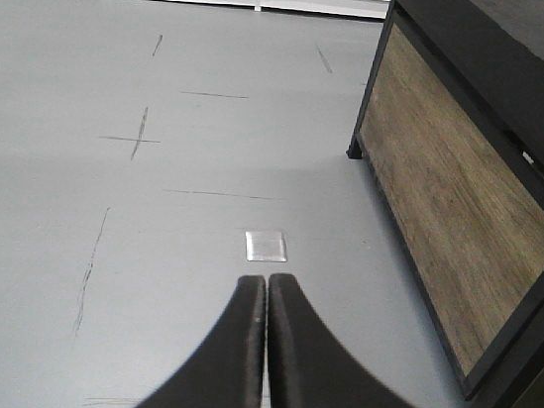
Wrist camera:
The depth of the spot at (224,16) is 115.9 in.
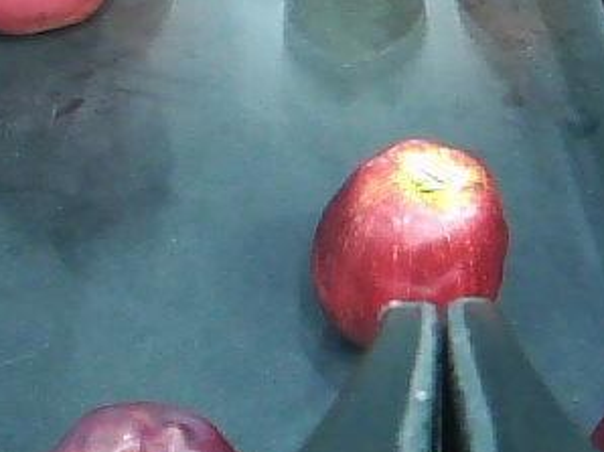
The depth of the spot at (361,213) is 14.6 in.
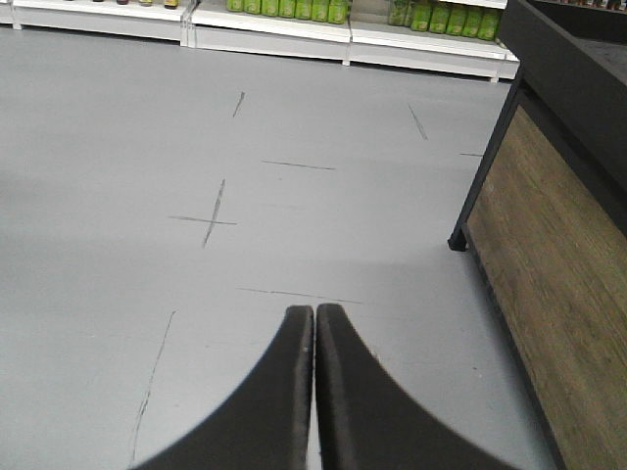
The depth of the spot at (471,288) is 53.2 in.
